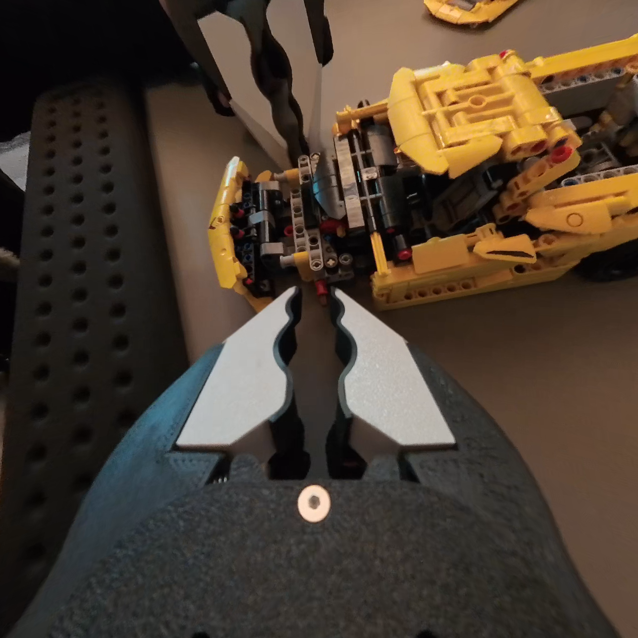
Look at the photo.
1. How far off is the dark perforated chair seat at pixel (79, 241) from whoever took this picture? (in cm)
18.7
2. Find the real distance, not the image one, between the table at pixel (483, 379) and the dark perforated chair seat at pixel (79, 241). (in cm)
27.2
3. Which is nearer to the camera, would you say: the separate yellow panel at pixel (464, 15) or the red pin at pixel (321, 288)?
red pin
4. Say the depth of point (205, 315). (in cm)
17.5
5. What is the distance between the camera and the table at pixel (483, 379)? (in cm)
14.1
6. How far does point (549, 517) lie from the point of view of this shot? (in cm)
5.1
